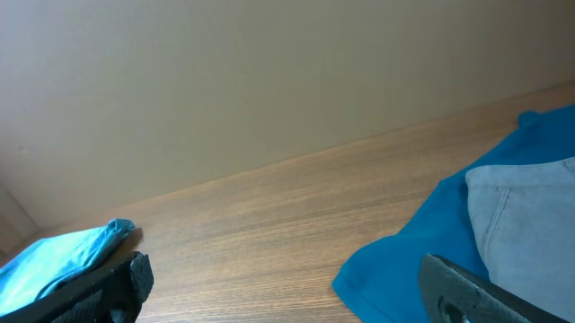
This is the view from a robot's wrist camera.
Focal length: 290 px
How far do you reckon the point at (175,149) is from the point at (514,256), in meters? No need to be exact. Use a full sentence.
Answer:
The actual distance between the point at (175,149) and the point at (514,256) is close to 0.64 meters.
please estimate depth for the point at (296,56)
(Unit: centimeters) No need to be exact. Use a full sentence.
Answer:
The distance from the camera to the point at (296,56) is 54 centimeters.
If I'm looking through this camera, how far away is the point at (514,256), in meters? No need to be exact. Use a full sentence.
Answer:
The distance from the camera to the point at (514,256) is 0.22 meters.
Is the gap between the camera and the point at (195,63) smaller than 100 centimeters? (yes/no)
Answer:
Yes.
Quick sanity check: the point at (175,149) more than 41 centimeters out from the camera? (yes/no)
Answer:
Yes.
